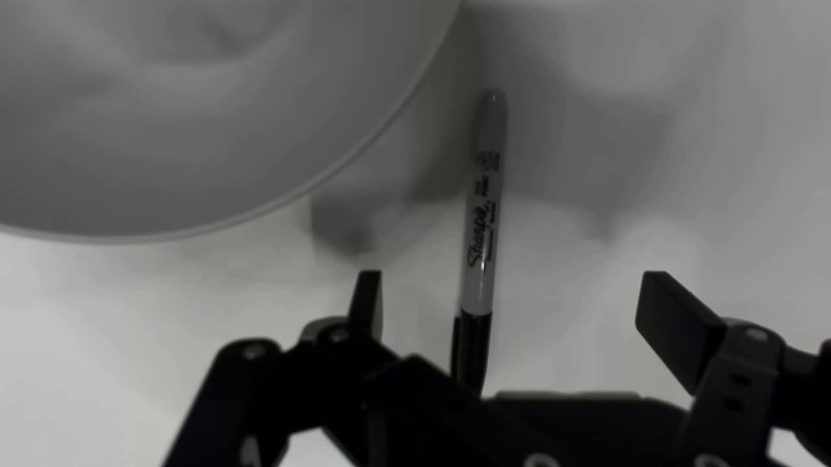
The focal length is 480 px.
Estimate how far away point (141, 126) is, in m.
0.15
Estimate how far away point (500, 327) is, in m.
0.21
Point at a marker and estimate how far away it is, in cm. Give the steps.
Location: (471, 323)
Edges: (465, 239), (496, 242)
Size in pixels = √((496 - 465)² + (242 - 239)²) = 31 px
True size ≈ 1.2 cm
Distance = focal length · true size / size in pixels = 480 · 1.2 / 31 = 18.6 cm
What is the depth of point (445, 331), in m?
0.21
